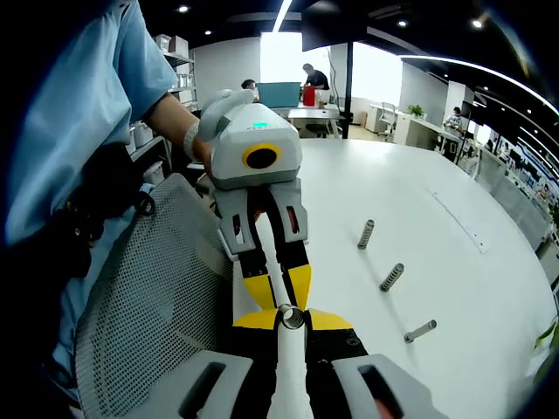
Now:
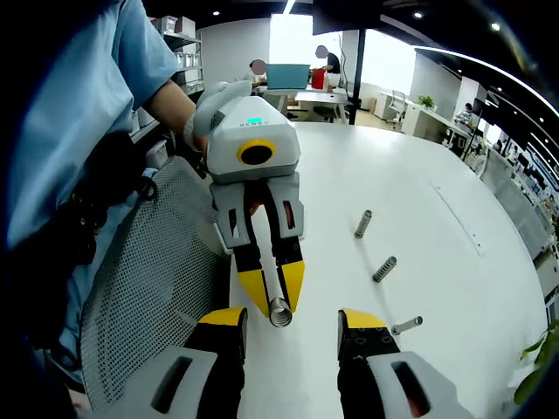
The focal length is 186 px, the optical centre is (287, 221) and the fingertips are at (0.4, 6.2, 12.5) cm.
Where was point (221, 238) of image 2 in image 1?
[225, 245]
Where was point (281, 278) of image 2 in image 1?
[288, 283]
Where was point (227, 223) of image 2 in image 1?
[231, 229]
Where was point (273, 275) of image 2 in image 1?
[279, 282]
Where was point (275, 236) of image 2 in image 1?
[279, 242]
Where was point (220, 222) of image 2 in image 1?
[224, 228]
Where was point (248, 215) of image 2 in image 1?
[252, 220]
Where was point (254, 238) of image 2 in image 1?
[259, 243]
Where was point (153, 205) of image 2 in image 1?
[151, 221]
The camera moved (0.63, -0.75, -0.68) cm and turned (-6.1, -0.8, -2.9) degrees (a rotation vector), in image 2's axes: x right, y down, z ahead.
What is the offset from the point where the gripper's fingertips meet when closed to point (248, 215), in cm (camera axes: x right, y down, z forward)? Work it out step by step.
Same point in image 1: (252, 220)
Lens distortion: too large to triangulate
Depth ≈ 16.6 cm
Right of the camera = (x - centre x) · depth / focal length = (248 - 287) · 16.6 / 186 = -3.5 cm
Down from the camera = (y - centre y) · depth / focal length = (215 - 221) · 16.6 / 186 = -0.5 cm
From the fingertips = (right, down, depth) - fingertips = (-3.5, -0.5, 16.6) - (0.4, 6.2, 12.5) = (-3.9, -6.7, 4.1) cm
Would the fingertips close on that exact spot? no
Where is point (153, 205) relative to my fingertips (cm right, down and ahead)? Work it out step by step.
Same point in image 1: (151, 221)
Lens distortion: too large to triangulate
Depth ≈ 20.2 cm
Right of the camera ≈ -18.1 cm
Down from the camera ≈ -2.2 cm
From the fingertips = (right, down, depth) - fingertips = (-18.1, -2.2, 20.2) - (0.4, 6.2, 12.5) = (-18.5, -8.4, 7.7) cm
Would the fingertips close on that exact spot? no
